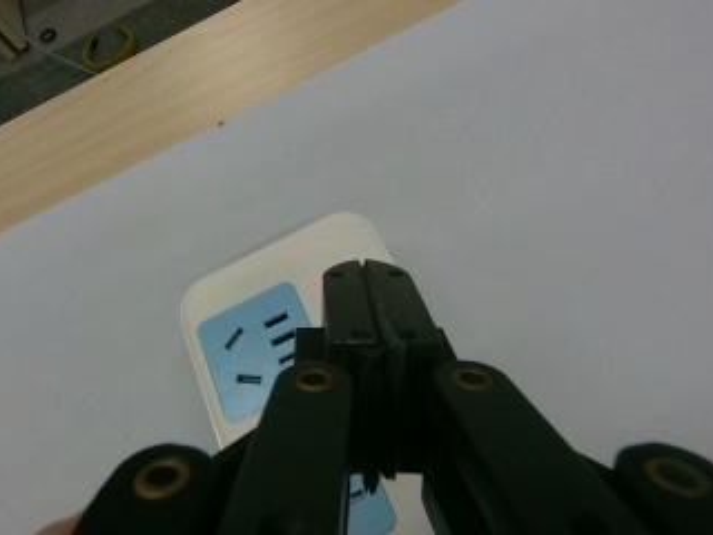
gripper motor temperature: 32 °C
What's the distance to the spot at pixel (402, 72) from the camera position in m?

0.220 m.

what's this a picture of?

it's a view past a black gripper at a white and blue power strip lying on a pale surface.

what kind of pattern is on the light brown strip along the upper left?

a fine wood grain

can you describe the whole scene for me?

a black gripper with closed jaws reaches over a white power strip with blue socket panels, which sits on a plain pale surface. a light wood edge runs across the upper left, and past it there's a darker floor area with a yellowish ring-shaped item on it.

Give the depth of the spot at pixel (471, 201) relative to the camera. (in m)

0.190 m.

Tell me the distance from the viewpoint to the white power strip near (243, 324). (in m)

0.151 m.

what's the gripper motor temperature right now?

the gripper motor is at 32 °c.

